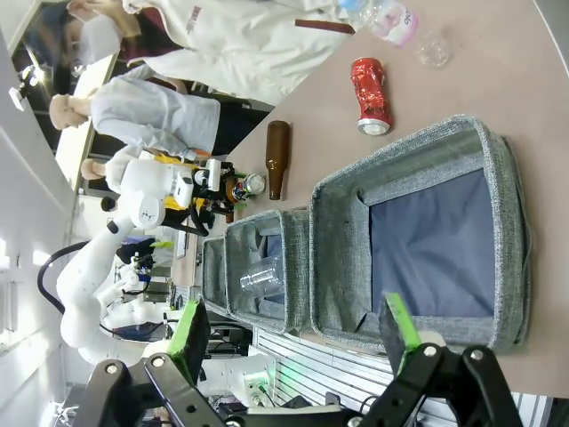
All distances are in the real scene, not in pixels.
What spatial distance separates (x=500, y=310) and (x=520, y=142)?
18.3 centimetres

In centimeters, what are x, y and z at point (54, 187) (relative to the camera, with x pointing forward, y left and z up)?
(355.1, 311.5, 43.9)

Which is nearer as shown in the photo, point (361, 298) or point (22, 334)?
point (361, 298)

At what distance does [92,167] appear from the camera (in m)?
2.242

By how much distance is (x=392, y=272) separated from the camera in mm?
420

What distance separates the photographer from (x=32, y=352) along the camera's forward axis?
269.0cm

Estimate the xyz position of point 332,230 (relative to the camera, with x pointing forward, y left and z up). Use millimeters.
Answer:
(484, -73, -17)

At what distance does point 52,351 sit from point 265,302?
4550mm

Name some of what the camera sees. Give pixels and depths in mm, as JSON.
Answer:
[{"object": "red can", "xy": [370, 93], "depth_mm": 458}]

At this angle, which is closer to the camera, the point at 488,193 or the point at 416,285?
the point at 488,193

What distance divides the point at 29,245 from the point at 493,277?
13.085ft

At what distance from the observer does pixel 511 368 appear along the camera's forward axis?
24.4cm

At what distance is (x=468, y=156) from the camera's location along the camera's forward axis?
1.034 feet

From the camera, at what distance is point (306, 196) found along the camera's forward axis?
672 millimetres

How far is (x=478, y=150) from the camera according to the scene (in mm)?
300

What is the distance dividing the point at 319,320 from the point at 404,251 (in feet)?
0.501

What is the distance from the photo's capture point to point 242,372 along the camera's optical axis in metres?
0.973

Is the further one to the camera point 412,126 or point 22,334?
point 22,334
